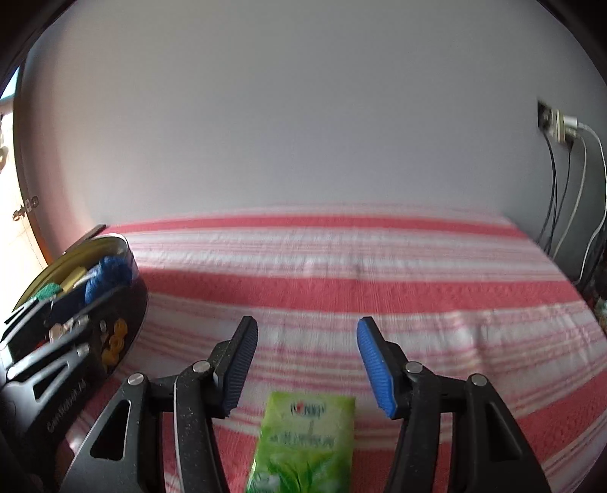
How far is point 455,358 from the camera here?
0.430ft

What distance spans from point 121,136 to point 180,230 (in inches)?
9.24

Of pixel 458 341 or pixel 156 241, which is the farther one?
pixel 156 241

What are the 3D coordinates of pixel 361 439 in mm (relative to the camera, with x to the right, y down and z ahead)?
(31, 98, 101)

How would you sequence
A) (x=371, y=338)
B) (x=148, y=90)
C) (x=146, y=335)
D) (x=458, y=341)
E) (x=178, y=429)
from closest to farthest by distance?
(x=178, y=429) → (x=371, y=338) → (x=458, y=341) → (x=146, y=335) → (x=148, y=90)

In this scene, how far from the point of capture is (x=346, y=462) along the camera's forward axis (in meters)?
0.075

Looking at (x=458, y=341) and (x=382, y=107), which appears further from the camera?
(x=382, y=107)

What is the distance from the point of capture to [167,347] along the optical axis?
0.532 ft

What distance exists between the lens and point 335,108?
0.278m

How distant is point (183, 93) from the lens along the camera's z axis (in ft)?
0.853

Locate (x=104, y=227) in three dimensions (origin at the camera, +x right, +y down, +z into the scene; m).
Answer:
(-0.480, -0.084, 0.404)

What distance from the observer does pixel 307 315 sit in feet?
0.607

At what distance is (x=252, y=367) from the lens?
149mm

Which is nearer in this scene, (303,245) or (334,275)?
(334,275)

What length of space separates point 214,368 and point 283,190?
328mm

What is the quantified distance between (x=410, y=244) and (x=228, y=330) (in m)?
0.217

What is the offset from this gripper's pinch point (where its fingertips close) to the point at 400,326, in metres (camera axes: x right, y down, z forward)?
(0.072, 0.012, 0.037)

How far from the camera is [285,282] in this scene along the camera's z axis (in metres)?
0.222

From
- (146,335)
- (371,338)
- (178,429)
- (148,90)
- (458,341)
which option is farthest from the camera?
(148,90)

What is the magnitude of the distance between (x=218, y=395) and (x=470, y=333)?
0.582 feet

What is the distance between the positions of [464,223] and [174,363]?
1.319 feet

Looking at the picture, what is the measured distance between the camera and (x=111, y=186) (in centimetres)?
34.2

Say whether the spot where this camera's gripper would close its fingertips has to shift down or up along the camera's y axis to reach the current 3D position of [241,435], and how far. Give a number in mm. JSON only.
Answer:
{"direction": "down", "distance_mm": 64}

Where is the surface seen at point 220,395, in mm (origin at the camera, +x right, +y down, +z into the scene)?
(-28, 44, 66)

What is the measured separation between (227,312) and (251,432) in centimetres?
10.8

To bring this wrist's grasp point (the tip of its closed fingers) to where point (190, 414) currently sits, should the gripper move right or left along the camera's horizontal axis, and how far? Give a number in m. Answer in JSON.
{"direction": "left", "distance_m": 0.034}

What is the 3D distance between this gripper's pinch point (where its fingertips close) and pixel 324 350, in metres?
0.039
